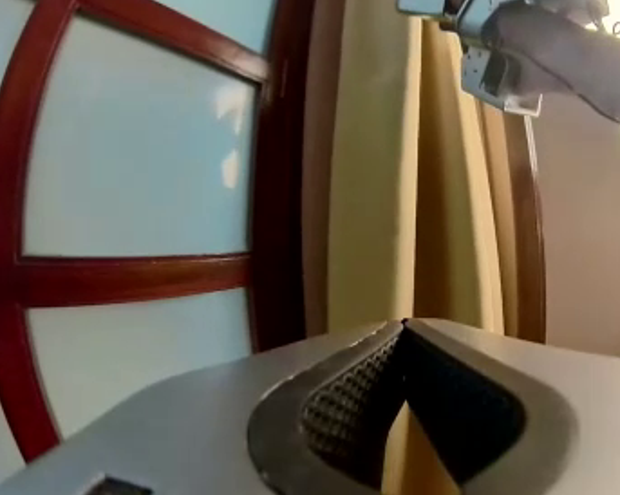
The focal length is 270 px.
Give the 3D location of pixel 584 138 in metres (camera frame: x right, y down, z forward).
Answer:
(0.995, -0.366, 0.609)

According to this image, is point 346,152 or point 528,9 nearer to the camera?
point 528,9

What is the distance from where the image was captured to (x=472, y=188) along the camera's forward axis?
0.278 meters

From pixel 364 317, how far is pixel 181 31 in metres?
0.385

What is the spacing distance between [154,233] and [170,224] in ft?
0.062

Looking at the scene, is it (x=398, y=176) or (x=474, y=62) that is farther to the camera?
(x=398, y=176)

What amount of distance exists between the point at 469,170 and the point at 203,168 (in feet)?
1.019

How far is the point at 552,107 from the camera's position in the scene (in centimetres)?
65.8

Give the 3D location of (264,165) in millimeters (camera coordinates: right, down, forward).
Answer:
(-62, -104, 358)

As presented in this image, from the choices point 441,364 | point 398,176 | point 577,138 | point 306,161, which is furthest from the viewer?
point 577,138

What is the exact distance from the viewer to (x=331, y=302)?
13.49 inches

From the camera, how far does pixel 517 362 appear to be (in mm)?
65

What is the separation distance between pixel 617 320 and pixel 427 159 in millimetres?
1159

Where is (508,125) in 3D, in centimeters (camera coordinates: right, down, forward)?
(43.4, -26.4, 45.4)

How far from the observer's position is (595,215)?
648mm

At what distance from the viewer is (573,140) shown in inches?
25.14

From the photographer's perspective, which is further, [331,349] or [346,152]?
[346,152]

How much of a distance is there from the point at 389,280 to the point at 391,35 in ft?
1.035

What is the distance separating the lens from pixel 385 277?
0.989 feet

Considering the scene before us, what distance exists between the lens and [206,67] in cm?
28.8

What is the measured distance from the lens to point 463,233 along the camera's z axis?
0.948 feet

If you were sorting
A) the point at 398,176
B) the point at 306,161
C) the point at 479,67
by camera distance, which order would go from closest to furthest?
the point at 479,67, the point at 398,176, the point at 306,161

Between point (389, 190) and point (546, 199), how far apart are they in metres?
0.922
